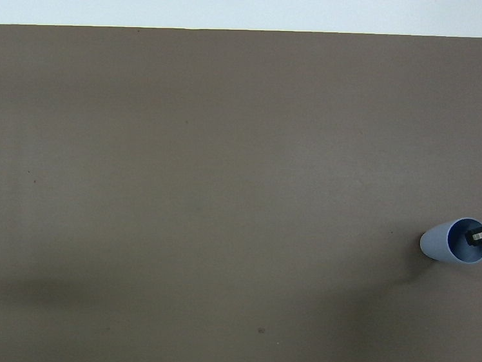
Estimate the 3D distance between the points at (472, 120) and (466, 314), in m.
0.384
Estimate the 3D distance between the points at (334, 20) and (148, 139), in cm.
44.8
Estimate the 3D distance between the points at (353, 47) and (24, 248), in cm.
76.6
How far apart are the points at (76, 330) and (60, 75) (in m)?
0.505
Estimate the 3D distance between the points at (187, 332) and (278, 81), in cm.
52.8
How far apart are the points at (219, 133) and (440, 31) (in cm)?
49.5
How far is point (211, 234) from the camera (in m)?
0.852
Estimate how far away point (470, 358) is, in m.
0.837
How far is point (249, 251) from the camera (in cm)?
84.8
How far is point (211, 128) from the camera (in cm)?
87.3
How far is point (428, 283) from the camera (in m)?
0.844
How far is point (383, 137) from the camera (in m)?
0.875
